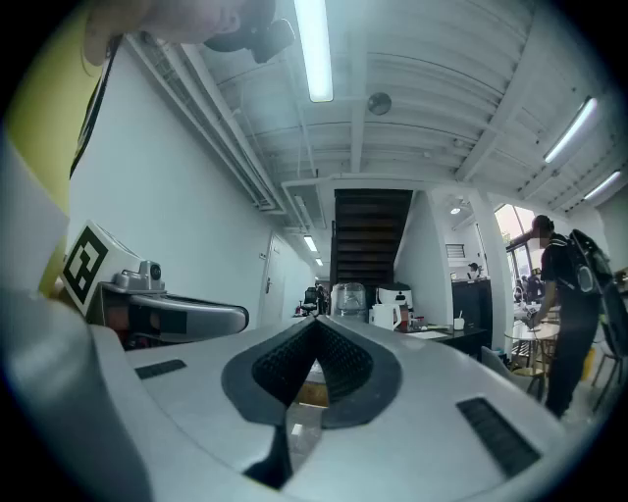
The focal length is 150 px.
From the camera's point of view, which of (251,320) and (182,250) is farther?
(251,320)

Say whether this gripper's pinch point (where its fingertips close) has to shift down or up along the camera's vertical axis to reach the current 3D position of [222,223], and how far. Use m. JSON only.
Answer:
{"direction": "up", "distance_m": 0.390}

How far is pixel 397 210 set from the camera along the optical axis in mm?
2328

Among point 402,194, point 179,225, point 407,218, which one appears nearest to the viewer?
point 179,225

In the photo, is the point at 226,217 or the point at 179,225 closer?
the point at 179,225

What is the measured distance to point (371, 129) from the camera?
4.556 feet

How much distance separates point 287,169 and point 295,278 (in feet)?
10.754

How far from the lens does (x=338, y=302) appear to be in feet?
7.772

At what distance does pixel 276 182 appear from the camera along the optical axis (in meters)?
2.260

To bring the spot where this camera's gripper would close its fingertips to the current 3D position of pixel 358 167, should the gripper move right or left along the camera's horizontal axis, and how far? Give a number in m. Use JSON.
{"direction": "right", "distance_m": 0.554}

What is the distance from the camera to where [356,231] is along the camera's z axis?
2799mm

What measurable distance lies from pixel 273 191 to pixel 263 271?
4.955ft

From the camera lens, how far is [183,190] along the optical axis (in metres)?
1.162

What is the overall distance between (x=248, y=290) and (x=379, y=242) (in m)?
2.628

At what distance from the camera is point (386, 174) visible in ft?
5.796

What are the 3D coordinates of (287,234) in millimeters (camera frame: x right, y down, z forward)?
(-748, -366, 3880)

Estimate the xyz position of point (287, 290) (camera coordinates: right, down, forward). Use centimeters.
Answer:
(-78.8, 114.0, 388.2)

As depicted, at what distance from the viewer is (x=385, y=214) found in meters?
2.460

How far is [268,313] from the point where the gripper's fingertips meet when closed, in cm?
321.5

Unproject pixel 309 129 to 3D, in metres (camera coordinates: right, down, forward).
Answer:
(-0.077, -1.385, 1.458)

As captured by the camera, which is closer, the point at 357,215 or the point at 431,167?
the point at 431,167

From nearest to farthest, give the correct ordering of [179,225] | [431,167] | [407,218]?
1. [179,225]
2. [431,167]
3. [407,218]

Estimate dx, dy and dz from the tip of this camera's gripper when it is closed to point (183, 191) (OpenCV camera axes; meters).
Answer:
(-1.361, -0.639, 1.059)

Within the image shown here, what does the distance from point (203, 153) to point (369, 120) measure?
1931 millimetres

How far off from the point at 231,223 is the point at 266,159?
3.417ft

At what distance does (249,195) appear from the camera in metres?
2.281

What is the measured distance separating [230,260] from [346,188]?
1.972 metres
